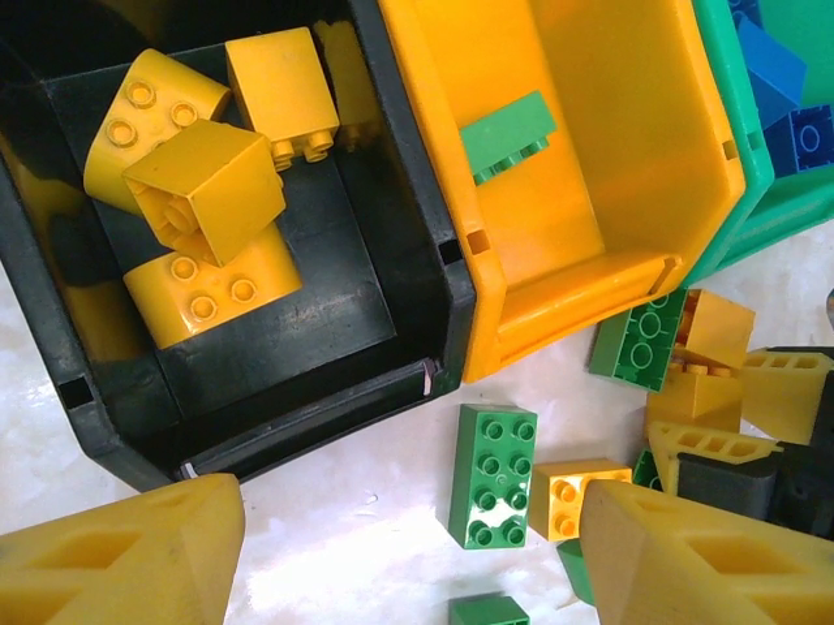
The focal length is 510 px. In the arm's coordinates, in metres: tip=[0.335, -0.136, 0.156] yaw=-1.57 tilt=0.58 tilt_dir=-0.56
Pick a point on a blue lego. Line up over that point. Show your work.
Blue lego: pixel (777, 70)
Going straight down, the gripper lands at: (324, 417)
Error right in the image ≈ 0.193 m
Error up in the image ≈ 0.148 m
Image right, in the arm's axes = (cos(yaw), sin(yaw)) = (cos(-1.57), sin(-1.57)) = (0.001, -1.000)
Image up, in the arm's axes = (-sin(yaw), cos(yaw)) = (1.000, 0.001)
Move = error right * image right + error up * image up = 0.193 * (0.001, -1.000) + 0.148 * (1.000, 0.001) = (0.148, -0.193) m
Target = tip + move = (0.335, -0.136) + (0.148, -0.193) = (0.483, -0.329) m
Distance to move = sqrt(0.148^2 + (-0.193)^2) = 0.243 m
Lined up before moving (within 0.02 m)? 0.243 >= 0.02, so no
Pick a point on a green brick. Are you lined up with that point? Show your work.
Green brick: pixel (497, 435)
Going straight down, the gripper lands at: (324, 417)
Error right in the image ≈ 0.082 m
Error up in the image ≈ -0.016 m
Image right, in the arm's axes = (cos(yaw), sin(yaw)) = (cos(-1.57), sin(-1.57)) = (0.001, -1.000)
Image up, in the arm's axes = (-sin(yaw), cos(yaw)) = (1.000, 0.001)
Move = error right * image right + error up * image up = 0.082 * (0.001, -1.000) + (-0.016) * (1.000, 0.001) = (-0.016, -0.082) m
Target = tip + move = (0.335, -0.136) + (-0.016, -0.082) = (0.319, -0.218) m
Distance to move = sqrt((-0.016)^2 + (-0.082)^2) = 0.084 m
Lined up (within 0.02 m)? 0.084 >= 0.02, so no
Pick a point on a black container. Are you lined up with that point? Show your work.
Black container: pixel (369, 341)
Going straight down, the gripper lands at: (324, 417)
Error right in the image ≈ 0.027 m
Error up in the image ≈ 0.027 m
Image right, in the arm's axes = (cos(yaw), sin(yaw)) = (cos(-1.57), sin(-1.57)) = (0.001, -1.000)
Image up, in the arm's axes = (-sin(yaw), cos(yaw)) = (1.000, 0.001)
Move = error right * image right + error up * image up = 0.027 * (0.001, -1.000) + 0.027 * (1.000, 0.001) = (0.027, -0.027) m
Target = tip + move = (0.335, -0.136) + (0.027, -0.027) = (0.362, -0.163) m
Distance to move = sqrt(0.027^2 + (-0.027)^2) = 0.038 m
Lined up (within 0.02 m)? 0.038 >= 0.02, so no
